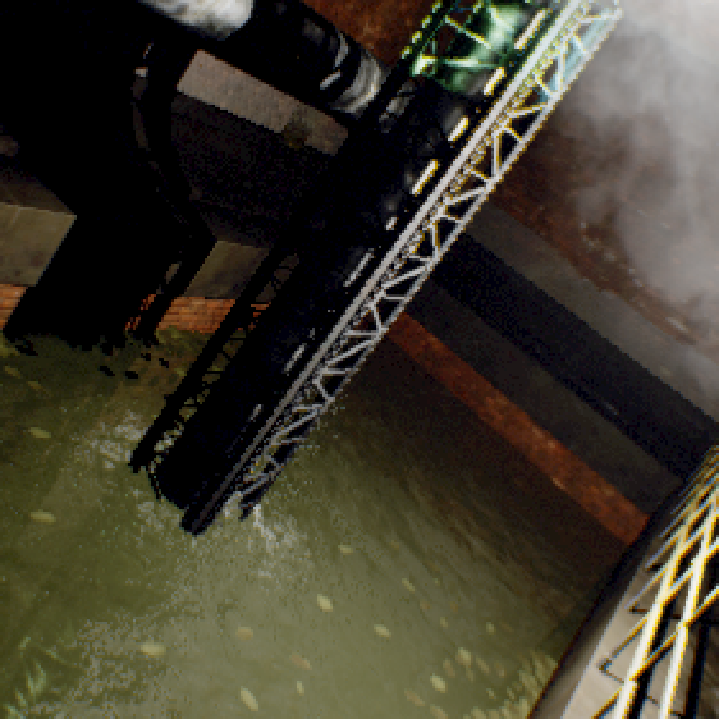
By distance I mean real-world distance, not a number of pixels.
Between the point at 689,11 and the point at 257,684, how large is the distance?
9.67 meters

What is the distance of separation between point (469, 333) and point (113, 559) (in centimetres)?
807

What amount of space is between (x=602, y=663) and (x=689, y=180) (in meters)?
10.6

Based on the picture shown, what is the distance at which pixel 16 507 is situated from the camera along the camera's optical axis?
862cm

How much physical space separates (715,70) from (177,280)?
6.48 meters

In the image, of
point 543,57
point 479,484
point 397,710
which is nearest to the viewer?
point 543,57

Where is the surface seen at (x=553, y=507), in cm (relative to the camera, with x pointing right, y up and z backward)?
(281, -212, -1283)

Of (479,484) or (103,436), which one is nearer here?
(103,436)

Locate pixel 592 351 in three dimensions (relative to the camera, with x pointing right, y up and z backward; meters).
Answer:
(3.87, 0.22, -14.43)

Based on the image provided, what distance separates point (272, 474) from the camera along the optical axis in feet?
20.6

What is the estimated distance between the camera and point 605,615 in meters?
6.81

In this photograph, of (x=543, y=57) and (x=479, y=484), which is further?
(x=479, y=484)

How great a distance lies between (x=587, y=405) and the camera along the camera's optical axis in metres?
12.5

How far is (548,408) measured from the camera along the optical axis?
41.8 ft

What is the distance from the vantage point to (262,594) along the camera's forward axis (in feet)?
41.5

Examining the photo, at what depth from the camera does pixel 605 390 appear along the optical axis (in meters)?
13.7

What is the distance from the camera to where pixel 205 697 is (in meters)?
10.4

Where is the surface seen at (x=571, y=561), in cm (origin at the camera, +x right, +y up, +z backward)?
(303, -287, -1276)

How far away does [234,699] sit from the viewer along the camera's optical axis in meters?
10.7

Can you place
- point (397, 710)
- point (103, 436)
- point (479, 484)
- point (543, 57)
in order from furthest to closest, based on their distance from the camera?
point (479, 484)
point (397, 710)
point (103, 436)
point (543, 57)

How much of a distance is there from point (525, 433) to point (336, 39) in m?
7.85

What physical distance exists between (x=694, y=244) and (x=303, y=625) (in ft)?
28.7

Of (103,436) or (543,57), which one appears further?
(103,436)
